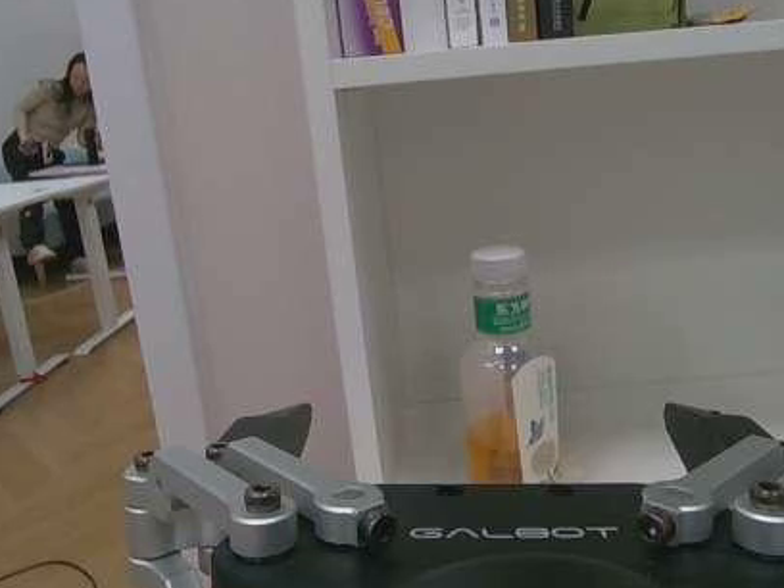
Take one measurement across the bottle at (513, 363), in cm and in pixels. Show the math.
Physical span: about 6.5 cm
Edge pixels: (459, 368), (549, 361)
Span in pixels = sqrt((549 - 459)^2 + (368 - 361)^2) = 90 px
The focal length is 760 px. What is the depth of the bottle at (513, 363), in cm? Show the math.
Depth = focal length * physical span / span in pixels = 760 * 6.5 / 90 = 54.9 cm
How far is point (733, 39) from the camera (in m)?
0.465
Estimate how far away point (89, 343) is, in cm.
331.7
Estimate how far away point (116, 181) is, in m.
0.729
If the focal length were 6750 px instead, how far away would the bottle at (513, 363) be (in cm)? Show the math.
Depth = focal length * physical span / span in pixels = 6750 * 6.5 / 90 = 487.5 cm
